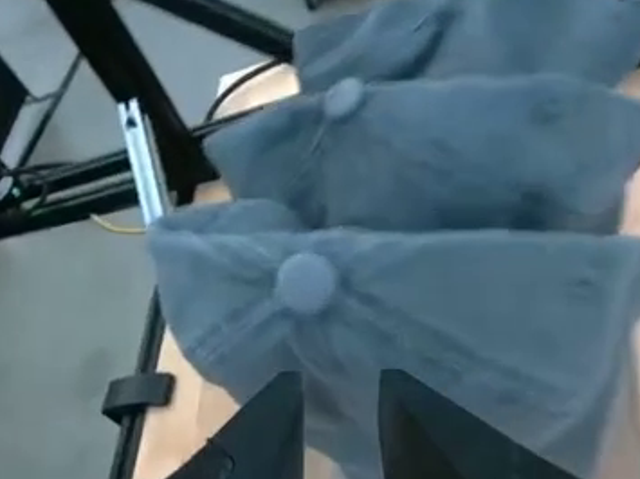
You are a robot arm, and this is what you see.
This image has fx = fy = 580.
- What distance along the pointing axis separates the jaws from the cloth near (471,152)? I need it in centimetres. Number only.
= 11.2
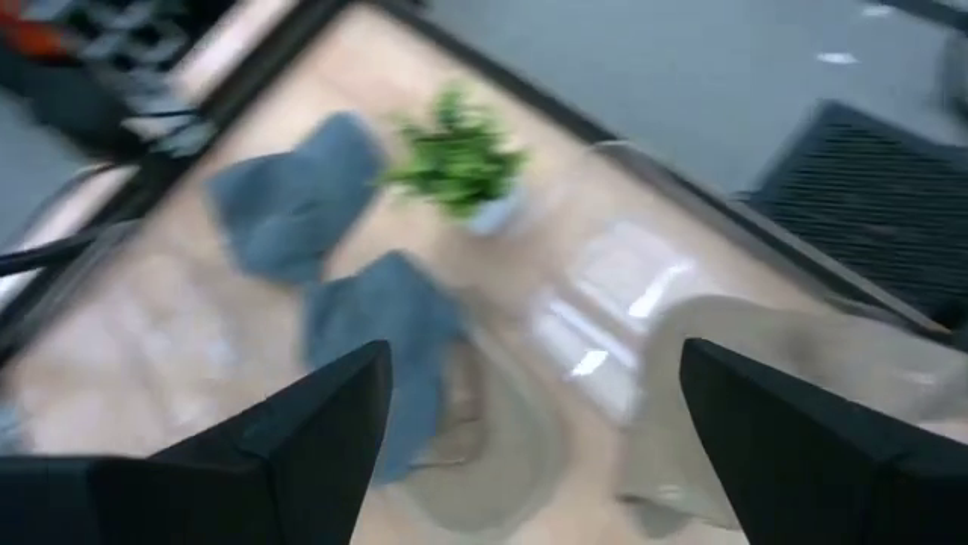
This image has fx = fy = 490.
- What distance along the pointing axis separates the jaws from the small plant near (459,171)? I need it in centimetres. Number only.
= 30.0
